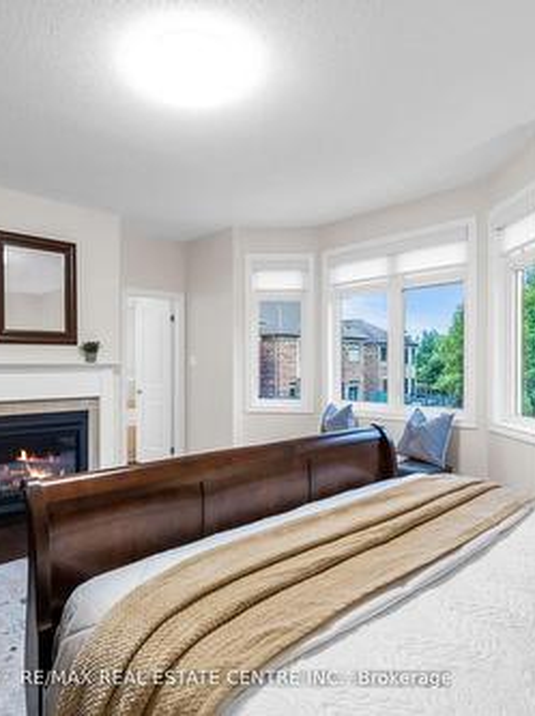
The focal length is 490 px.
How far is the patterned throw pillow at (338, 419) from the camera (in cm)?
444.7
